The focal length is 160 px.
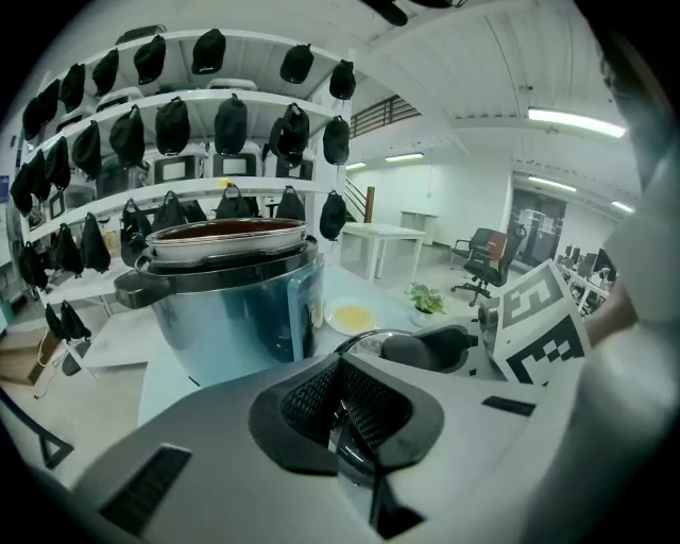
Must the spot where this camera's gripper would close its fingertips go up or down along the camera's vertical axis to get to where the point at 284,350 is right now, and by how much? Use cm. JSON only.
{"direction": "down", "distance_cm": 3.5}

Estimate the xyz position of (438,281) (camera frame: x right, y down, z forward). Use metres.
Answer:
(1.583, 0.100, 2.294)

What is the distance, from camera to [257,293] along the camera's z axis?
13.3cm

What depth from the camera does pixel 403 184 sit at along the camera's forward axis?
3.864 m

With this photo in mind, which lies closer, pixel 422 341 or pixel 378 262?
pixel 422 341

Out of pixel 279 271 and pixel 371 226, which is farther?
pixel 371 226

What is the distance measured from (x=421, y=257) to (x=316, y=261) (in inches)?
136.58

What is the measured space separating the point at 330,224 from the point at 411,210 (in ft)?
12.884

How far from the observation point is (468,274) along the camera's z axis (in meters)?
2.626

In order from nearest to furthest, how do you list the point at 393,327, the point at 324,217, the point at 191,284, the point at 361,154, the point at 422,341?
the point at 191,284
the point at 422,341
the point at 393,327
the point at 324,217
the point at 361,154

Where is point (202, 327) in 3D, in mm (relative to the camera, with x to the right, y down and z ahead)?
(-124, 49, 119)

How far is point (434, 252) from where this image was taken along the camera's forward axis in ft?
10.907

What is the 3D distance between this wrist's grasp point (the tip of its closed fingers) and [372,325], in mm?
262

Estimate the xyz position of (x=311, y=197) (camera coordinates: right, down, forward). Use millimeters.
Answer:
(-208, -629, 1219)

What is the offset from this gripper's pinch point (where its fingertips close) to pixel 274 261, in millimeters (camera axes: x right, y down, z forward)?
(-65, -65, 31)

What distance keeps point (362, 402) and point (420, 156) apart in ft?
15.855

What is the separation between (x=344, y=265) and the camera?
2297 millimetres

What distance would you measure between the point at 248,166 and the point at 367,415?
1042mm

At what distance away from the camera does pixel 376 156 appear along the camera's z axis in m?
4.172

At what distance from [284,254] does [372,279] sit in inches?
51.17

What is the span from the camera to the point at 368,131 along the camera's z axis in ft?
10.456

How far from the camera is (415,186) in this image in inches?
142.96

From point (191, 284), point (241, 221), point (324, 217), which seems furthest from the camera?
point (324, 217)

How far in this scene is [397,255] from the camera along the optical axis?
3.310 meters

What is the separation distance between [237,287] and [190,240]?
56 mm

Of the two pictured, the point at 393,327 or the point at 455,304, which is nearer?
the point at 393,327

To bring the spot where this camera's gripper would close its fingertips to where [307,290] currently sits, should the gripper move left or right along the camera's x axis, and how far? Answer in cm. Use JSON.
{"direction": "left", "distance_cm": 4.1}
